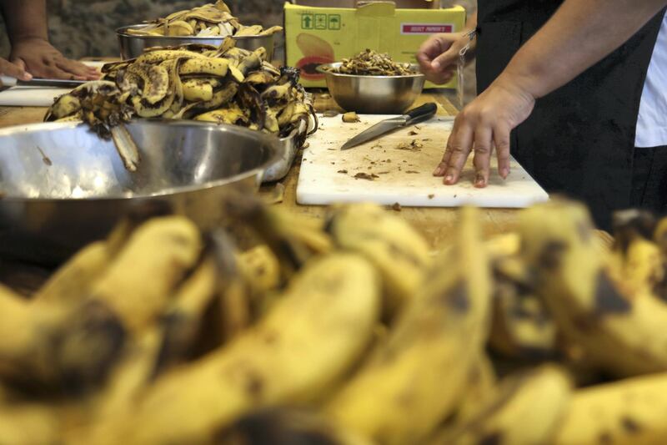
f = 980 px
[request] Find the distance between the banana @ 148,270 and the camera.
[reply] I'd estimate 2.6 feet.
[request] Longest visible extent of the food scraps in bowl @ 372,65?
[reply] Approximately 0.6 feet.
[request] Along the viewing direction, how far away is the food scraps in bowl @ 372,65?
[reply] Close to 5.9 feet.
